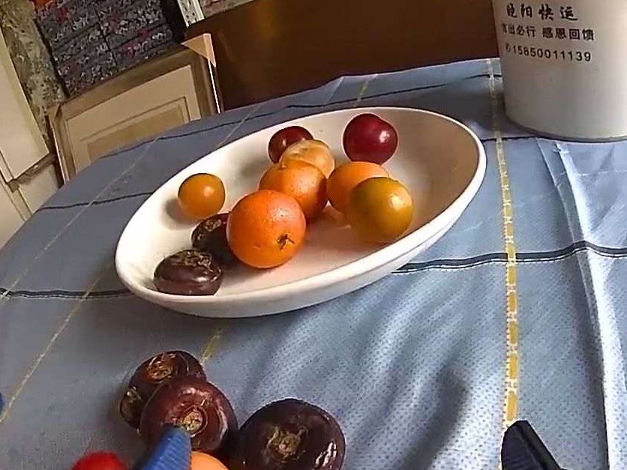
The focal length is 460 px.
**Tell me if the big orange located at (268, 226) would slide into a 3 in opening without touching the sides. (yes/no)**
yes

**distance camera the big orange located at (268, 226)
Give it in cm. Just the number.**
25

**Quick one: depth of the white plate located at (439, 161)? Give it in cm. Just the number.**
31

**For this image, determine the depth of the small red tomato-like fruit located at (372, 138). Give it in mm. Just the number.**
320

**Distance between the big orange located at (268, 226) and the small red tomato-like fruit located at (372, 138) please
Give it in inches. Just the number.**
5

